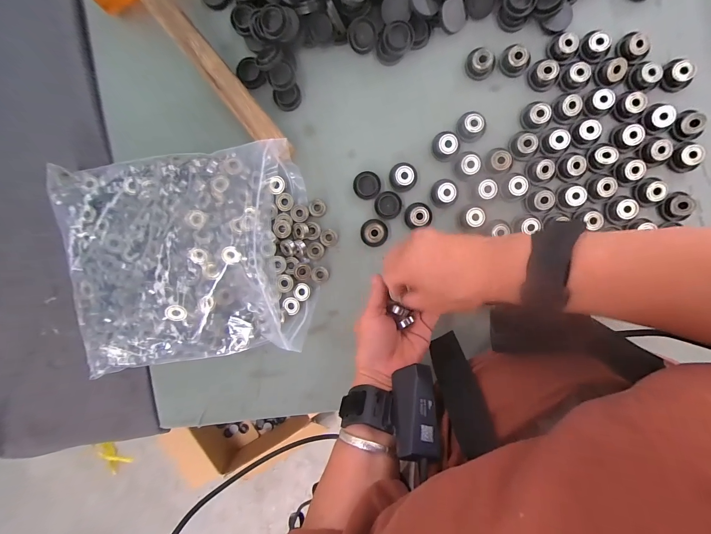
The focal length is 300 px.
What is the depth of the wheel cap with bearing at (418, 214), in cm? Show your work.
Edge pixels: (403, 215), (432, 215)
Real size: about 3.3 cm
Size in the image = 432 - 403 = 29 px
Distance = focal length * real size / size in the image = 300 * 3.3 / 29 = 34.1 cm
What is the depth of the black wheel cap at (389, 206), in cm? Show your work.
Edge pixels: (388, 191), (388, 219)
Real size: about 3.3 cm
Size in the image = 219 - 191 = 28 px
Distance = focal length * real size / size in the image = 300 * 3.3 / 28 = 35.4 cm
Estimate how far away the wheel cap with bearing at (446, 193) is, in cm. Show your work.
Edge pixels: (430, 192), (458, 192)
Real size: about 3.2 cm
Size in the image = 458 - 430 = 28 px
Distance = focal length * real size / size in the image = 300 * 3.2 / 28 = 34.3 cm
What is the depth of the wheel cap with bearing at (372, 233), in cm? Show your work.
Edge pixels: (373, 218), (373, 247)
Real size: about 3.3 cm
Size in the image = 247 - 218 = 29 px
Distance = focal length * real size / size in the image = 300 * 3.3 / 29 = 34.1 cm
